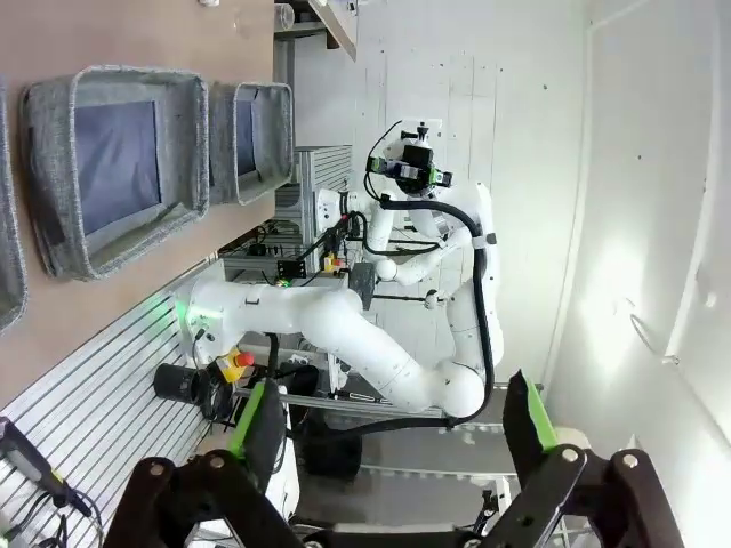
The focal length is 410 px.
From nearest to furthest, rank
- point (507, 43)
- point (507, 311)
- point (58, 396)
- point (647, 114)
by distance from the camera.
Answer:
point (58, 396) < point (647, 114) < point (507, 43) < point (507, 311)

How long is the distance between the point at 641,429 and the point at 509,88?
9.121 feet

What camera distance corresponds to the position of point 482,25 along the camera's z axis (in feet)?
9.636

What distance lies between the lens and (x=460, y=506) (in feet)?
9.782

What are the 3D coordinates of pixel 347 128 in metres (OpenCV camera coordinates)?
(-0.189, -1.330, 3.472)

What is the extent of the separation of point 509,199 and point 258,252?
2.196 meters

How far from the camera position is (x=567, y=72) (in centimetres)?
292.3

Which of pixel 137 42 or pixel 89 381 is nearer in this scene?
pixel 137 42

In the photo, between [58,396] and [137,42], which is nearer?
[137,42]

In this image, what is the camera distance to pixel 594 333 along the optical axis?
2.907 meters

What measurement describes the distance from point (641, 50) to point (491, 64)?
1.341m

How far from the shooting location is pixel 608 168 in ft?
8.903

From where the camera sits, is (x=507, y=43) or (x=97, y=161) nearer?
(x=97, y=161)

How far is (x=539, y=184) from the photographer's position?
3.311 m

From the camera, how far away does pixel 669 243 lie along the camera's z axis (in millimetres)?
1903

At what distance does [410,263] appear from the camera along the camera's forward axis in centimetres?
190.4

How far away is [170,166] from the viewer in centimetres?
57.4

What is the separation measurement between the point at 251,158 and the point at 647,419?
249.3cm

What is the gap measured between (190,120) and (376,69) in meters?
3.138

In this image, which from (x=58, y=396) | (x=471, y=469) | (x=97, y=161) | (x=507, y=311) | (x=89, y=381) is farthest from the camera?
(x=507, y=311)

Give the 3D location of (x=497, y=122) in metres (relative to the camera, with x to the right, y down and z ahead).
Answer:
(1.082, -1.332, 3.229)

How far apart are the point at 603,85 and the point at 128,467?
3595 millimetres

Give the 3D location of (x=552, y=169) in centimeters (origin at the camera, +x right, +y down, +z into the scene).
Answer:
(156.7, -94.9, 324.3)
